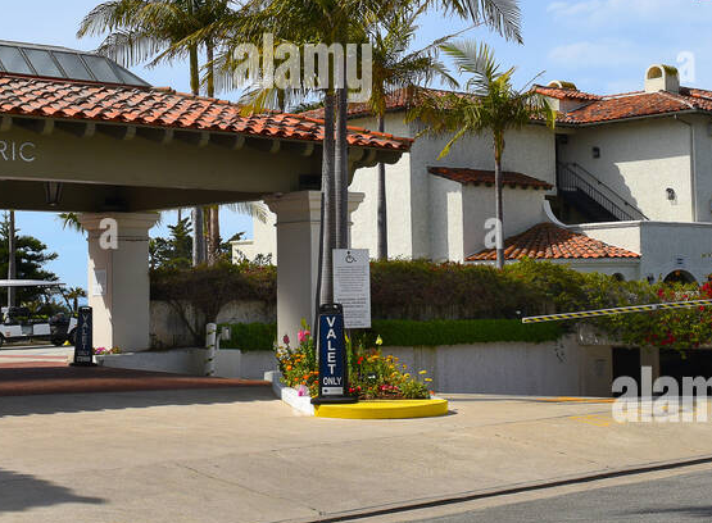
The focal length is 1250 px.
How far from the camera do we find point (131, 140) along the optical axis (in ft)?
63.1

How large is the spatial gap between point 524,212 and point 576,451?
25.3m

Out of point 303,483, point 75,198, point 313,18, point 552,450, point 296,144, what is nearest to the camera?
point 303,483

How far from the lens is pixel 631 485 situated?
1215cm

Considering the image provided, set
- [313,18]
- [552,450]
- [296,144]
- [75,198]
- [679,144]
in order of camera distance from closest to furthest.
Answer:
[552,450] → [313,18] → [296,144] → [75,198] → [679,144]

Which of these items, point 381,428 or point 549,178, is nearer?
point 381,428

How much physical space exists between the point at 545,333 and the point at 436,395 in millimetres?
8575

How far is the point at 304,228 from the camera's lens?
2095 centimetres

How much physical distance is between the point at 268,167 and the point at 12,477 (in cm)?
979

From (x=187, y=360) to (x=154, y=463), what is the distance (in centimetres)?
1289

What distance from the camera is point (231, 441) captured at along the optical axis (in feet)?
46.5

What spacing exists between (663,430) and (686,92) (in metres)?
29.9

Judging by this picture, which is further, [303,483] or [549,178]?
[549,178]

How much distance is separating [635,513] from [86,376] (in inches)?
572

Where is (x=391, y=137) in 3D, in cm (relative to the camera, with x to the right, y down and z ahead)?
(62, -215, 2157)

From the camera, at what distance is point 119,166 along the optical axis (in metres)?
19.2

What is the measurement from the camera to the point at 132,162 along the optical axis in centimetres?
1931

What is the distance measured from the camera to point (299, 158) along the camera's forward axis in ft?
69.1

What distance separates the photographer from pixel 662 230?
36.9 metres

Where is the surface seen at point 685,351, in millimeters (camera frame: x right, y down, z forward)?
(7614, 2046, 29650)

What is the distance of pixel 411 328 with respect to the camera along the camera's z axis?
2555cm

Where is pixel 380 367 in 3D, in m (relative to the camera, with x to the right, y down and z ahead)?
(0.34, 1.48, 18.00)

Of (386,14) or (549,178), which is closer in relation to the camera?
(386,14)
